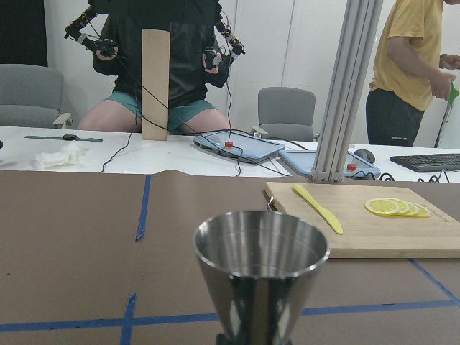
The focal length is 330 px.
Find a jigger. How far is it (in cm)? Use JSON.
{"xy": [261, 258], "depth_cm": 16.6}
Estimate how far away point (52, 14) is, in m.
2.132
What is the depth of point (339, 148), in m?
0.731
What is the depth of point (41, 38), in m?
2.085
